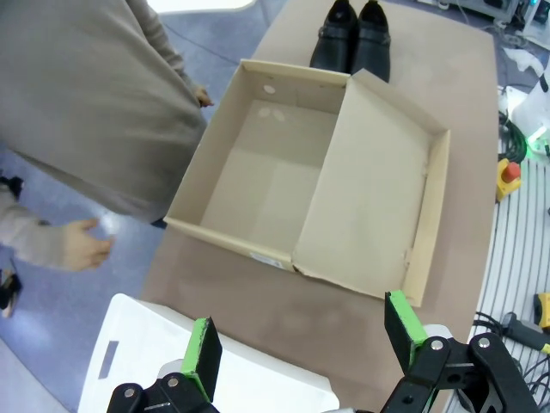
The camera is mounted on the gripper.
Tell me how far into the scene the larger white rounded box at (142, 348) sits, measured from the camera. In inches, please. Round it. Answer in JSON.
=> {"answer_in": 19}
Where along the depth axis is pixel (374, 135), counting from the camera, in inches? Round it. Answer in JSON.
=> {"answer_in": 19}
Distance of the tan cardboard box at (284, 175) relative to pixel (374, 135), in inches? Round it. Answer in JSON.
=> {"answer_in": 7}
Estimate depth: the tan cardboard box at (284, 175). In inches, please. Round it. Answer in JSON.
=> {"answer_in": 23}
Would pixel (207, 116) be more than 33 inches from the camera in this shot? Answer in JSON.
=> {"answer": true}
Which one is more in the foreground, pixel (211, 132) or pixel (15, 186)? Answer in JSON.
=> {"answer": "pixel (211, 132)"}
what's the real distance the larger white rounded box at (142, 348) to pixel (15, 186)
In inches, please. Round it. Answer in JSON.
=> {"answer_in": 97}
